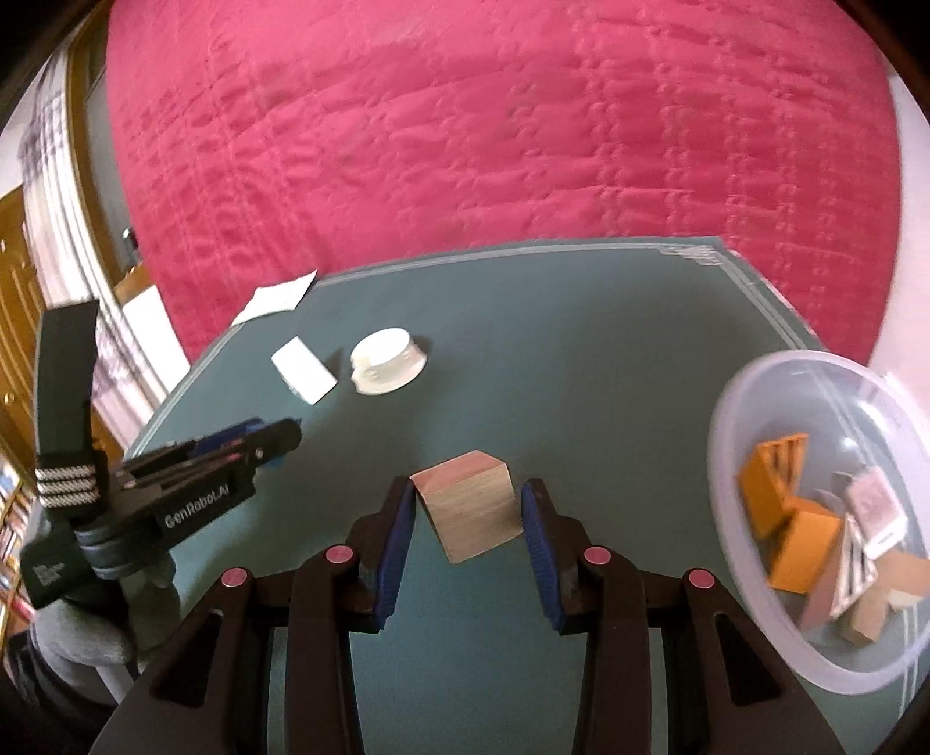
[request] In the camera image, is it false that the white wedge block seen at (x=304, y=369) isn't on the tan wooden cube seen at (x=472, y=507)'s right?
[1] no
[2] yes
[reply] 1
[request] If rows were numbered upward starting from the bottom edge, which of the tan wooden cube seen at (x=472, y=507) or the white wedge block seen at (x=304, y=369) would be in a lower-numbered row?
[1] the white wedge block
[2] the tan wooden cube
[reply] 2
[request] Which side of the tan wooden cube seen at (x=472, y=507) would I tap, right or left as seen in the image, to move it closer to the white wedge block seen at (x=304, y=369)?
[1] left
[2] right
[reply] 2
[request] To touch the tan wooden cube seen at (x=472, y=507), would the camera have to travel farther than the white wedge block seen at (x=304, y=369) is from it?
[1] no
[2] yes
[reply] 1
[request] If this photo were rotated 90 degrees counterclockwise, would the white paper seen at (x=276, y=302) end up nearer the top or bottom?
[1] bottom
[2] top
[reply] 1
